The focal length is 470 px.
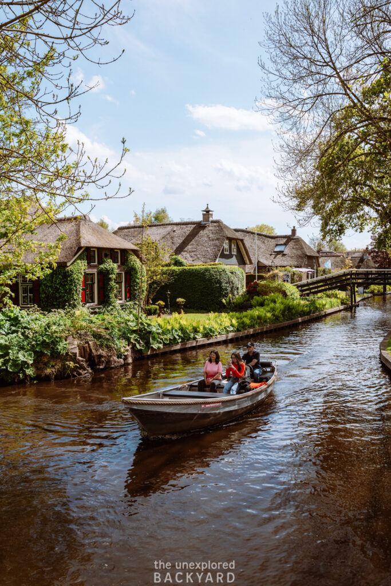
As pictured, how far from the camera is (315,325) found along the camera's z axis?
97.2 ft

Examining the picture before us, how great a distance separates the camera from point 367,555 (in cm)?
612

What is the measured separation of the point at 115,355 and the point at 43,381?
2.99 metres

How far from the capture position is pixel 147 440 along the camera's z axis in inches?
403

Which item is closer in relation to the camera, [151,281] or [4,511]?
[4,511]

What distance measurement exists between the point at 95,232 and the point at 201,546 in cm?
2342

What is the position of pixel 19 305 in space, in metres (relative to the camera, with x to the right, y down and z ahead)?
(-9.63, 0.67, 25.58)

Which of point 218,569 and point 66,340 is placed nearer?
point 218,569

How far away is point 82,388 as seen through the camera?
1457 centimetres

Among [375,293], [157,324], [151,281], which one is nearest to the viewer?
[157,324]

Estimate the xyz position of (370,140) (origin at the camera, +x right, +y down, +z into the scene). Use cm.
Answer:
(722, -631, 1931)

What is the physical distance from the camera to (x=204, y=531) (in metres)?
6.76

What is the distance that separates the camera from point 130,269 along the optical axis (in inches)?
1187

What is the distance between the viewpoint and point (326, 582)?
18.5 ft

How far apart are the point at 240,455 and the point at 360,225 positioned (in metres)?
19.4

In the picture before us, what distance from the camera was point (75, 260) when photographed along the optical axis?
26062 millimetres

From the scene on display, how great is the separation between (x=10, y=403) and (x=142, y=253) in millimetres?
19432

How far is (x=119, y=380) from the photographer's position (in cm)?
1559

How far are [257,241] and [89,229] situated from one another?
35305 millimetres

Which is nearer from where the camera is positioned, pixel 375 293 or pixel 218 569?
pixel 218 569

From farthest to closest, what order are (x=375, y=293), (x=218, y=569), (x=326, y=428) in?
(x=375, y=293) > (x=326, y=428) > (x=218, y=569)

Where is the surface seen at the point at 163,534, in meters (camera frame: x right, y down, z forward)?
(-0.46, 3.46, 6.70)

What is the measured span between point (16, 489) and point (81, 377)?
793 cm
